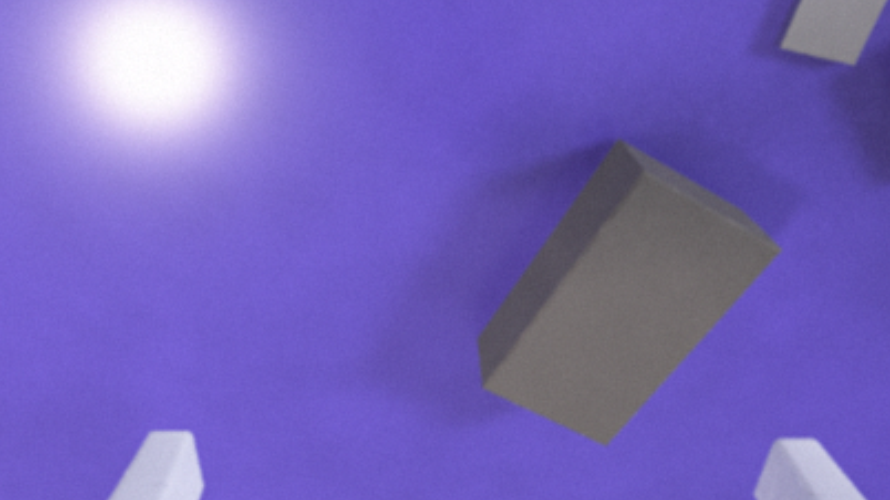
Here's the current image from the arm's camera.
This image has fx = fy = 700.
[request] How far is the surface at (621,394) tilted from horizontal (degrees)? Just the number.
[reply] 0
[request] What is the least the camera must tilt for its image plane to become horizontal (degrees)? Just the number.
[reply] 25
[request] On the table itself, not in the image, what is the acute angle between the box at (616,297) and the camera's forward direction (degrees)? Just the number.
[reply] 32
